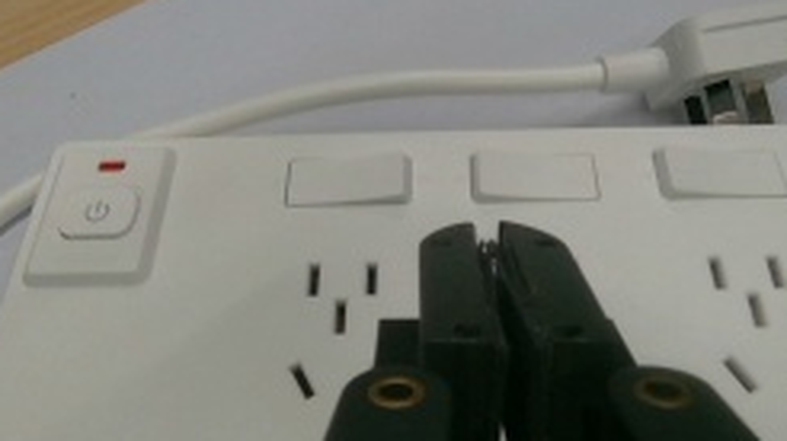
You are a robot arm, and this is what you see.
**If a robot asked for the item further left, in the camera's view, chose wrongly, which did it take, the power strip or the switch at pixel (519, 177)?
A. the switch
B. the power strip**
A

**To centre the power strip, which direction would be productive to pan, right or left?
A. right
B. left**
B

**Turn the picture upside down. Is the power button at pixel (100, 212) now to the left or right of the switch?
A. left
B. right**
B

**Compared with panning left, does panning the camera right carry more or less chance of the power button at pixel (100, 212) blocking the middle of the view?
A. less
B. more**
A

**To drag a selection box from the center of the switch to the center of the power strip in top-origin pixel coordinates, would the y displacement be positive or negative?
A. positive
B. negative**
A

